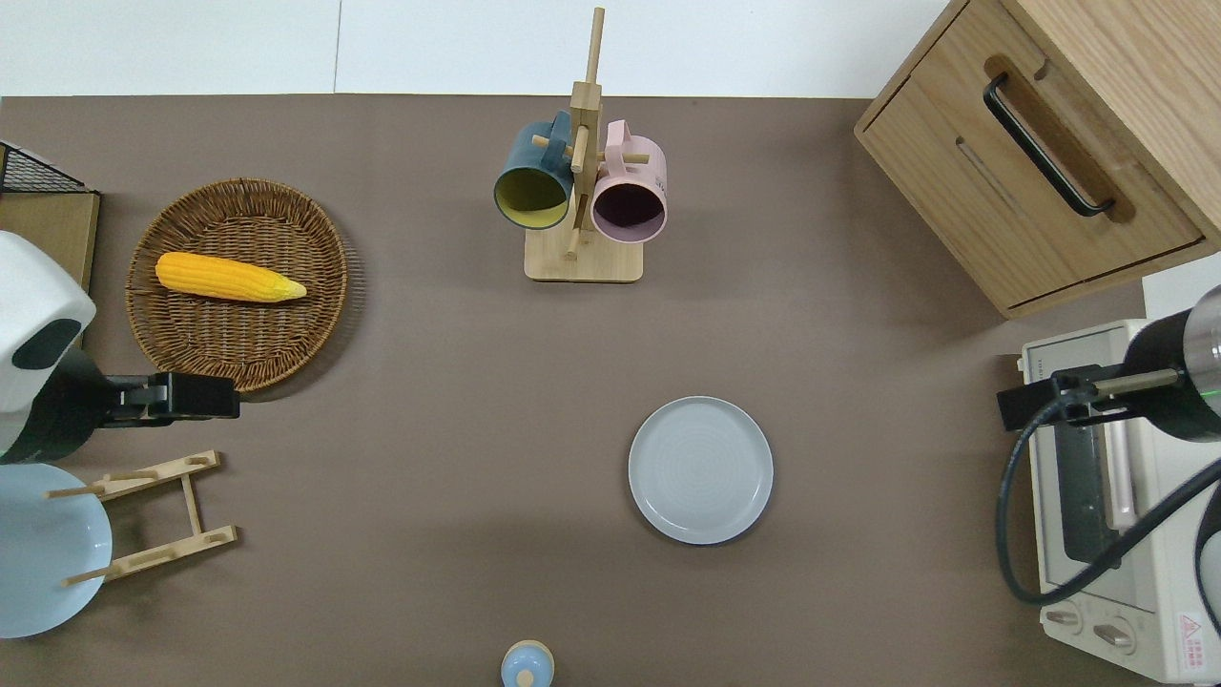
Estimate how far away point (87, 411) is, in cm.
38.5
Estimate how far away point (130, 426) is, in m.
0.43
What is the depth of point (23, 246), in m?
0.34
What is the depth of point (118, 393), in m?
0.41
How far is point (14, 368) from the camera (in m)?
0.32
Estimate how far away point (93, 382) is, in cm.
39.2
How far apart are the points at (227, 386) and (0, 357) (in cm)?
14.9
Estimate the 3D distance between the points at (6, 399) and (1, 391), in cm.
0.6
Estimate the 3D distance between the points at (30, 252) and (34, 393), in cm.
7.2
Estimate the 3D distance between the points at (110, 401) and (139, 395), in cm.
1.6
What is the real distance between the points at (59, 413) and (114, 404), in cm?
3.8
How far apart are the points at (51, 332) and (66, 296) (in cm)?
1.9
